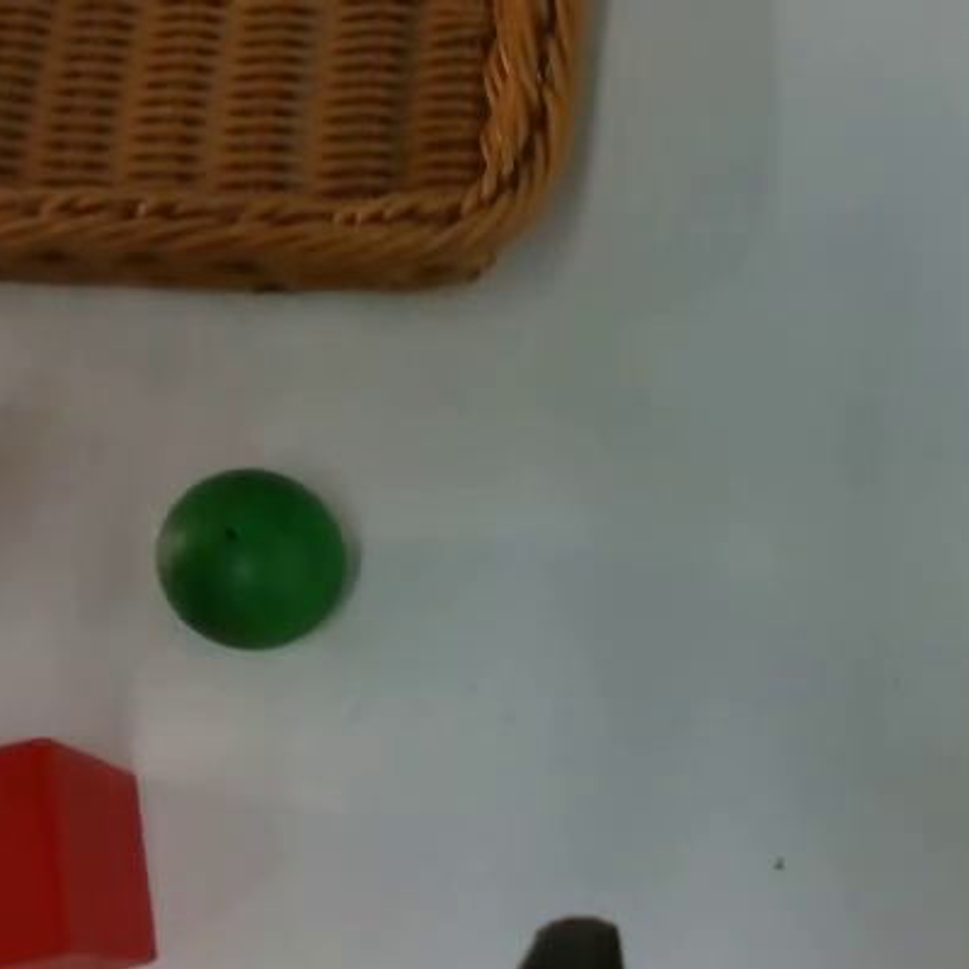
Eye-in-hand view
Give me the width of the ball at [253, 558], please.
0.044 metres
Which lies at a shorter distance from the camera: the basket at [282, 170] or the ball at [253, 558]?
the ball
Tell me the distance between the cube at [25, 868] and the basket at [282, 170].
0.202 metres
